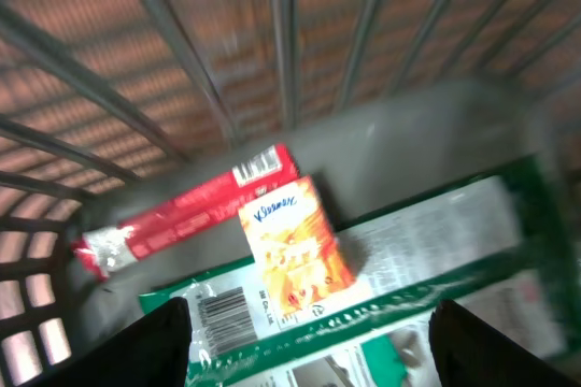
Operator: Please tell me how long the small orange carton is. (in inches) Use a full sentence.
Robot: Tip to tip, the small orange carton measures about 2.8 inches.
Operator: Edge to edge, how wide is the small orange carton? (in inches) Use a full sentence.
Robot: In reality, the small orange carton is 1.9 inches wide.
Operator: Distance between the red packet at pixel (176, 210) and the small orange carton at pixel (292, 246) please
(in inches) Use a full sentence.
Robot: The estimated distance from the small orange carton to the red packet is 3.4 inches.
